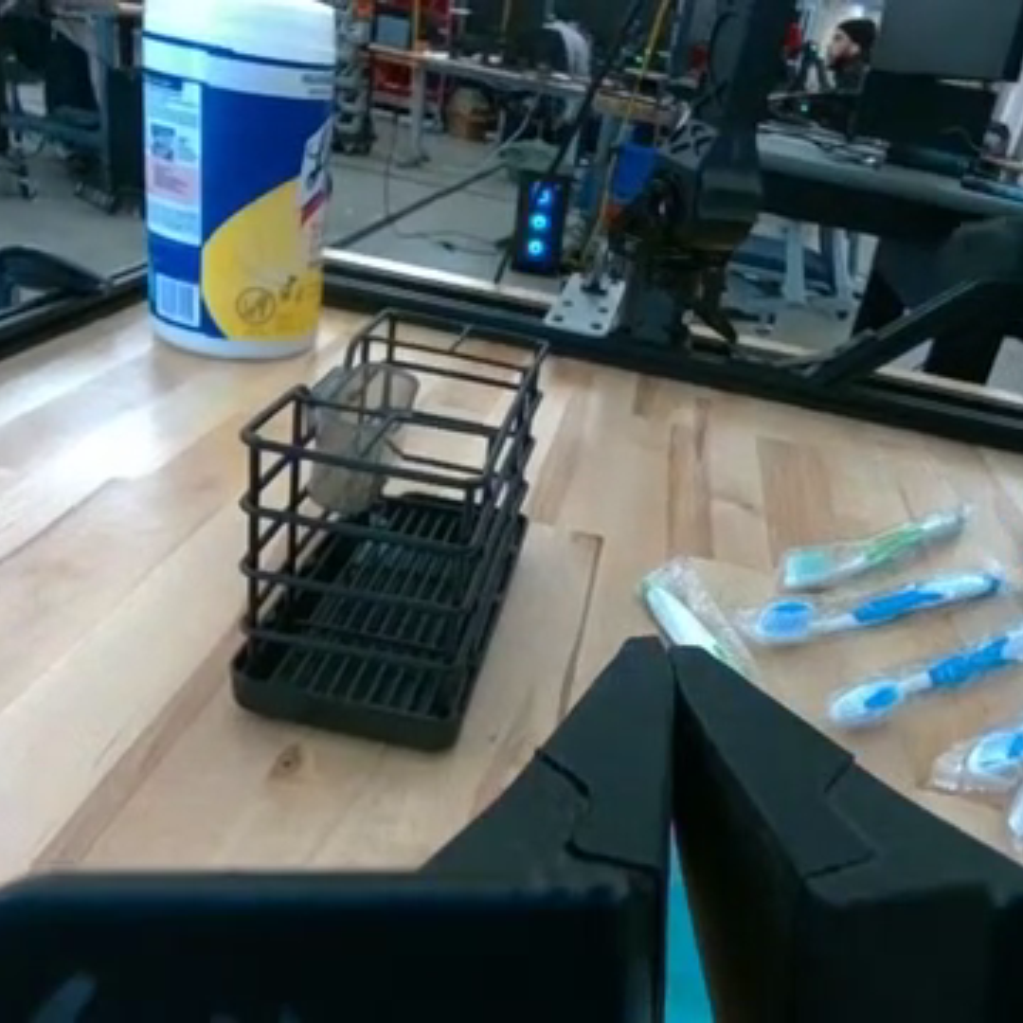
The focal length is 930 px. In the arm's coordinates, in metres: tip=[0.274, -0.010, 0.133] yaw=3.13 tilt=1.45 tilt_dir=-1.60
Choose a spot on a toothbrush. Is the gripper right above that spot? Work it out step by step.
Toothbrush: pixel (791, 620)
Spot straight below the gripper: below the picture
Error right in the picture: about 0.116 m
Error up in the picture: about 0.271 m
Picture right, in the arm's axes = (cos(yaw), sin(yaw)) = (cos(3.13), sin(3.13)) = (-1.000, 0.012)
Picture up, in the arm's axes = (-sin(yaw), cos(yaw)) = (-0.012, -1.000)
Move = error right * picture right + error up * picture up = 0.116 * (-1.000, 0.012) + 0.271 * (-0.012, -1.000) = (-0.119, -0.270) m
New position = tip + move = (0.274, -0.010) + (-0.119, -0.270) = (0.155, -0.280) m
Distance to move = sqrt((-0.119)^2 + (-0.270)^2) = 0.295 m
Lined up (within 0.02 m)? 0.295 >= 0.02, so no
